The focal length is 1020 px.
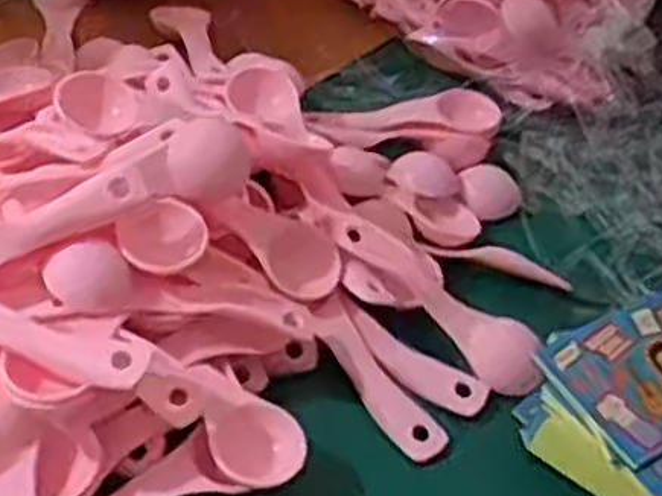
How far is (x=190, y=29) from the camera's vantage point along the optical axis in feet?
1.904

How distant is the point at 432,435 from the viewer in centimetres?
44.4

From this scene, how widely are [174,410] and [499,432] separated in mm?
146

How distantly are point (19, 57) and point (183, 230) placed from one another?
202mm

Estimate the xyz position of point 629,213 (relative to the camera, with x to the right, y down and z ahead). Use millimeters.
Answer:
(155, -19, 548)

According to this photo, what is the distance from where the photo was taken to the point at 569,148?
1.878ft

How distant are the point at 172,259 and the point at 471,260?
15.5 centimetres

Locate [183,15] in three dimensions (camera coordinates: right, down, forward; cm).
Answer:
(-8.9, -13.9, 59.8)

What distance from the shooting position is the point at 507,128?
22.83 inches

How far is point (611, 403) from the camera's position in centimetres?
41.9

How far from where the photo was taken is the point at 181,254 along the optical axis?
1.383ft

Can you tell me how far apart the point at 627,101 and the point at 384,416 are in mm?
259

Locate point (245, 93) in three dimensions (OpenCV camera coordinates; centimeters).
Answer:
(-4.4, -7.8, 50.8)

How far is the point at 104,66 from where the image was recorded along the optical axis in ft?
1.793

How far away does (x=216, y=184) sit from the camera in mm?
449

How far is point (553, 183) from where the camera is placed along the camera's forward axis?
1.821ft
